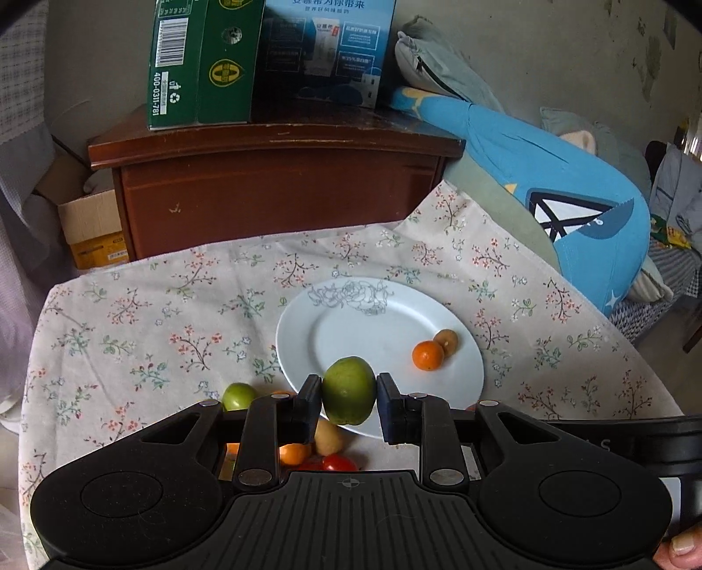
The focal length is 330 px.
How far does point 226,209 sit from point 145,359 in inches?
8.09

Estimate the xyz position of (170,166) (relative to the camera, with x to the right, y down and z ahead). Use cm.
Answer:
(-20.2, -15.2, 30.3)

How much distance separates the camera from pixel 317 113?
39.8 cm

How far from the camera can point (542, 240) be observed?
0.347m

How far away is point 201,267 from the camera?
0.368 metres

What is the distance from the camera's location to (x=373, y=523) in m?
0.048

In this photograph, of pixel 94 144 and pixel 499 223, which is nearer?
pixel 94 144

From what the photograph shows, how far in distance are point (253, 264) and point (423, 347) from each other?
0.222 metres

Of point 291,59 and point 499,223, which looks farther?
point 291,59

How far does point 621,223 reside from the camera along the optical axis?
0.252 m

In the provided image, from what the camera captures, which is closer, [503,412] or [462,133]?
[503,412]

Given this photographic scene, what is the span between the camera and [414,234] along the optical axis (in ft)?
1.635

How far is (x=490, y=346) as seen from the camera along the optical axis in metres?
0.357

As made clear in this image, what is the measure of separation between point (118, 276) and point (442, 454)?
1.352ft

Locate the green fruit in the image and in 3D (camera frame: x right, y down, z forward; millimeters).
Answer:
(350, 390), at (-1, 38, 140)

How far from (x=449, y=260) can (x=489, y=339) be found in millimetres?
149

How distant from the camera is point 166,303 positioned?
12.68 inches

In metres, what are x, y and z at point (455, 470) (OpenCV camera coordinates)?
(0.023, 0.037, 0.063)

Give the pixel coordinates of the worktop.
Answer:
(145, 316)
